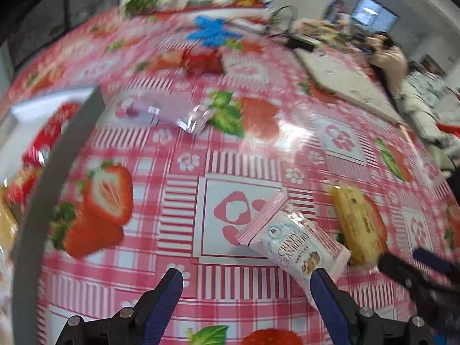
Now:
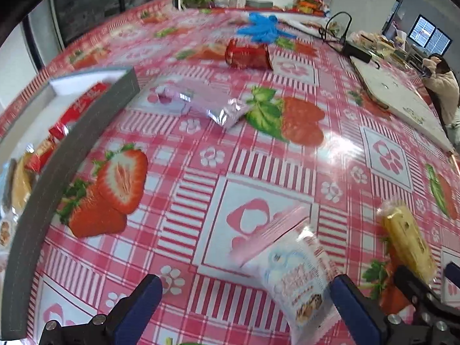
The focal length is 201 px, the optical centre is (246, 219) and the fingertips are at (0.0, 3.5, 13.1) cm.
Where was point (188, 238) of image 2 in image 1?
[184, 235]
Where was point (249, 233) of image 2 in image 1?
[234, 221]
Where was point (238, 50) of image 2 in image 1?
[193, 58]
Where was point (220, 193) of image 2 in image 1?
[203, 192]
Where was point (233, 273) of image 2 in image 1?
[230, 257]
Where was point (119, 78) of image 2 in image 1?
[88, 97]
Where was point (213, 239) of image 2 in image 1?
[206, 232]
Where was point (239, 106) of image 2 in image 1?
[203, 111]
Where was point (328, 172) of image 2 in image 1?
[290, 160]
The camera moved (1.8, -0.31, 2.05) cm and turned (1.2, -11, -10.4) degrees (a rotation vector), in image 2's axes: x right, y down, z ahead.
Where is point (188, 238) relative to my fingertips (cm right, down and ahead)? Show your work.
In image 1: (184, 235)
Lens distortion: small
Without the rotation = (184, 235) rotated by (-1.2, 11, 10.4) degrees = (222, 231)
Parallax in x = 222 − 188 = 34 px
Pixels from centre = 222 − 246 = -24 px
Depth = (focal length × move right − pixels from centre × move ahead) ÷ parallax = (201 × 1.8 − (-24) × 2.05) ÷ 34 = (361.8 − (-49.2)) ÷ 34 = 411 ÷ 34 = 12.1 cm
Right of the camera = (x − centre x) × depth ÷ focal length = (188 − 246) × 12.1 ÷ 201 = -3.5 cm
Down from the camera = (y − centre y) × depth ÷ focal length = (238 − 219) × 12.1 ÷ 201 = 1.1 cm
Offset = (right, down, depth) − fingertips = (-3.5, 1.1, 12.1) − (0.0, 3.5, 13.1) = (-3.5, -2.4, -1.0) cm
Between the fingers? no
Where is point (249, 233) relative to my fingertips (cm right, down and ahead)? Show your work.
In image 1: (234, 221)
Lens distortion: small
Without the rotation = (234, 221) rotated by (-1.2, 11, 10.4) degrees = (272, 227)
Parallax in x = 272 − 249 = 23 px
Pixels from centre = 272 − 246 = 26 px
Depth = (focal length × move right − pixels from centre × move ahead) ÷ parallax = (201 × 1.8 − 26 × 2.05) ÷ 23 = (361.8 − 53.3) ÷ 23 = 308.5 ÷ 23 = 13.4 cm
Right of the camera = (x − centre x) × depth ÷ focal length = (249 − 246) × 13.4 ÷ 201 = 0.2 cm
Down from the camera = (y − centre y) × depth ÷ focal length = (233 − 219) × 13.4 ÷ 201 = 0.9 cm
Offset = (right, down, depth) − fingertips = (0.2, 0.9, 13.4) − (0.0, 3.5, 13.1) = (0.2, -2.6, 0.3) cm
Between the fingers? no
